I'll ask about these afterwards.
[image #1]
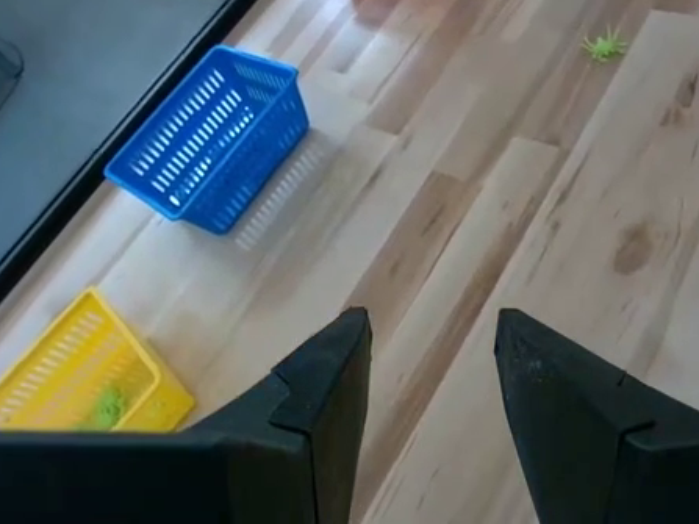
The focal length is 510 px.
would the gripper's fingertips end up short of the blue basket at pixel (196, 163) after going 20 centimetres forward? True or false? True.
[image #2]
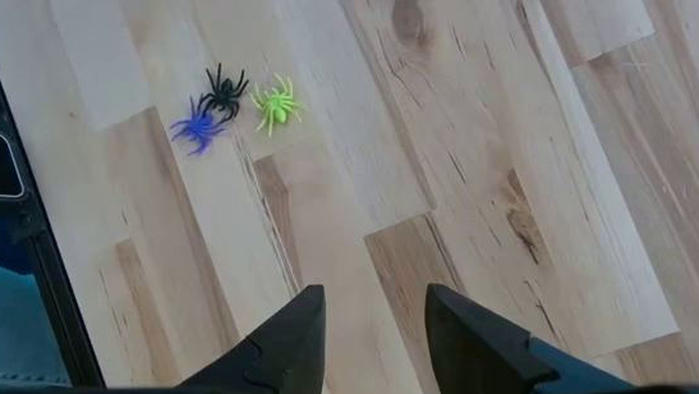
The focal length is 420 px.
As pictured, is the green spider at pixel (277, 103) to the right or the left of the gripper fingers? Left.
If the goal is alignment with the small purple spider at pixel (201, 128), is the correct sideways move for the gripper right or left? Left.
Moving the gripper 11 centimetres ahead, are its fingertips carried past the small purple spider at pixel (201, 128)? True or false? False.
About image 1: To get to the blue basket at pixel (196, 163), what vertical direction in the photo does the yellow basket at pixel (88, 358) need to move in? Up.
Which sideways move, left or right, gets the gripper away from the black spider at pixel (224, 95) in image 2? Right.
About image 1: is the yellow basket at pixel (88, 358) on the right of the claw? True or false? False.
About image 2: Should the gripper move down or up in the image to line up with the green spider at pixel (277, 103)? Up.
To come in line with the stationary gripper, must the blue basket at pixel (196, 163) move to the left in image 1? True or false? False.
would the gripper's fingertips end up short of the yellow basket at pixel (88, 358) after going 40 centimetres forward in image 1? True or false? False.
